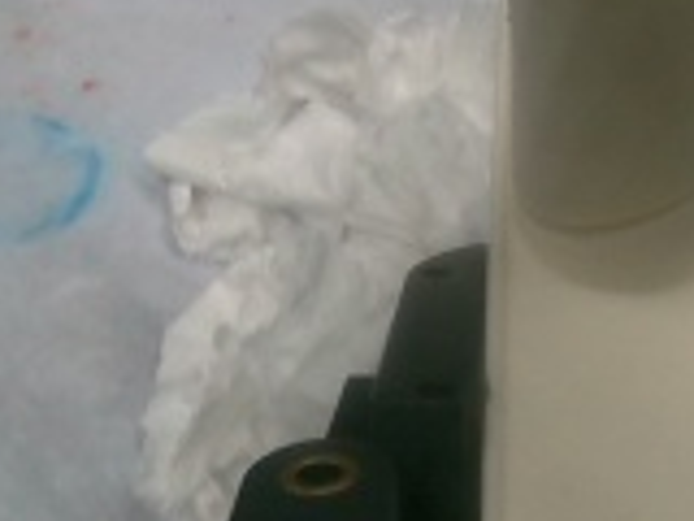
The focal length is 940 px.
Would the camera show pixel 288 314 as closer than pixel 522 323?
No

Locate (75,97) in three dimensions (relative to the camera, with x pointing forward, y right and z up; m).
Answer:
(0.256, -0.066, 0.041)

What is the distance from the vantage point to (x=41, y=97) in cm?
25.6

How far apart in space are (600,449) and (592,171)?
2.7cm

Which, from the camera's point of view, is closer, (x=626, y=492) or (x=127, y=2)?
(x=626, y=492)

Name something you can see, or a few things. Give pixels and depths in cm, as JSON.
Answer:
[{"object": "paper", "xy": [305, 214], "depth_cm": 22.0}, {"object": "brush", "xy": [652, 345], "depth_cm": 8.8}]

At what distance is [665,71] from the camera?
0.08 meters

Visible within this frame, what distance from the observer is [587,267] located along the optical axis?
9.5 cm

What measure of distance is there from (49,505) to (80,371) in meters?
0.03

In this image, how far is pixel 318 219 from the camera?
8.58 inches

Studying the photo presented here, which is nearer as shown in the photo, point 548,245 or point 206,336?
point 548,245

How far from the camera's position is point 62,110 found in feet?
0.83

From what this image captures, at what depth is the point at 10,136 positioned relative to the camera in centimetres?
24.8

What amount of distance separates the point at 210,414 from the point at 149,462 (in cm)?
1.4

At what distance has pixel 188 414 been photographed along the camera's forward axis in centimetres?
19.3

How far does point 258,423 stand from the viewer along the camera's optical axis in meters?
0.19

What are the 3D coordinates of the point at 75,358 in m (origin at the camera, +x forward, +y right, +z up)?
(0.206, -0.054, -0.020)
